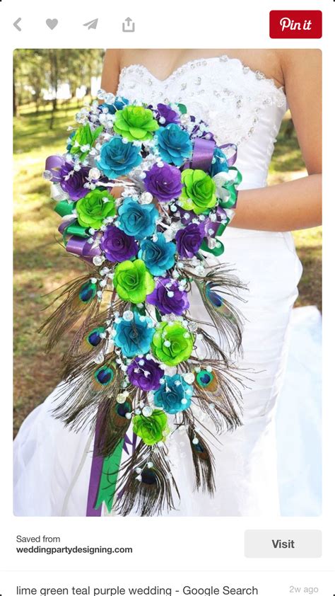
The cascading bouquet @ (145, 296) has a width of 27 centimetres.
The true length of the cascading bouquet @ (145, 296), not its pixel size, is 62 centimetres.
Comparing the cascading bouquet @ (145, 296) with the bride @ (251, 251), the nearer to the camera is the cascading bouquet.
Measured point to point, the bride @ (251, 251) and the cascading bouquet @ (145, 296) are 39 centimetres apart.
